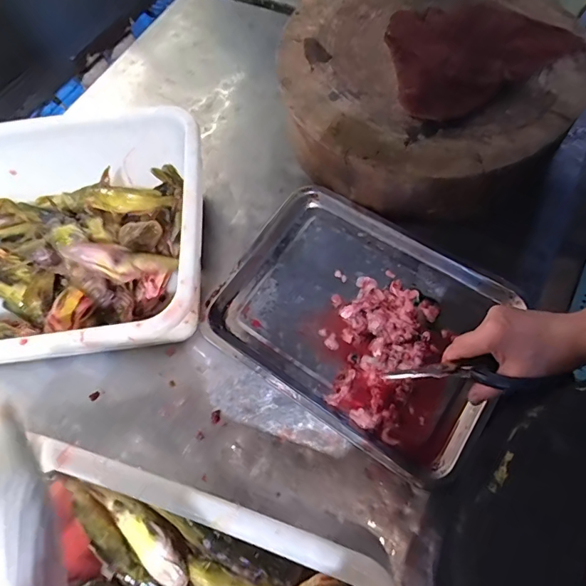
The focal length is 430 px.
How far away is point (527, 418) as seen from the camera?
324 mm

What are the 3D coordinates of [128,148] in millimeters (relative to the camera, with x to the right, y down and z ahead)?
(-220, -195, 576)

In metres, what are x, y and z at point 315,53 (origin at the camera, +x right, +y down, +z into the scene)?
(0.031, -0.318, 0.551)

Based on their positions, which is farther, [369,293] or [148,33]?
[148,33]

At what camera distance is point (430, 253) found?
53.4 centimetres

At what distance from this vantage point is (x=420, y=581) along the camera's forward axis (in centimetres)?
42.1

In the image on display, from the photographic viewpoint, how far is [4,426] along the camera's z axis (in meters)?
0.267

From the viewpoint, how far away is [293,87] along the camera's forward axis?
535mm

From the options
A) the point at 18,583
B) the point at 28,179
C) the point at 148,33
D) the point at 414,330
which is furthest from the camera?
the point at 148,33

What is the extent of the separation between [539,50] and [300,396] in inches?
20.00

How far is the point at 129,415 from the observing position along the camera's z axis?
0.527m

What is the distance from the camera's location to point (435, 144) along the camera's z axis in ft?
1.580

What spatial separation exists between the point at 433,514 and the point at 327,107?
0.474 metres

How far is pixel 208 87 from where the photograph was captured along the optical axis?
0.678 metres

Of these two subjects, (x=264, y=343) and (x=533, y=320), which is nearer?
(x=533, y=320)

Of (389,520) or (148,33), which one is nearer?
(389,520)

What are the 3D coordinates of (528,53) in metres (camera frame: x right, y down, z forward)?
(0.291, -0.295, 0.500)

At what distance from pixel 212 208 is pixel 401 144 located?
279mm

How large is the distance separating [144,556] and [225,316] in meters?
0.258

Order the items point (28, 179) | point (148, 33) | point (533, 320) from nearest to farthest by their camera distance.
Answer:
point (533, 320)
point (28, 179)
point (148, 33)

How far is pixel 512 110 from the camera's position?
1.593 ft

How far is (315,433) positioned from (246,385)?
0.327ft

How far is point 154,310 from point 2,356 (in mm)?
163
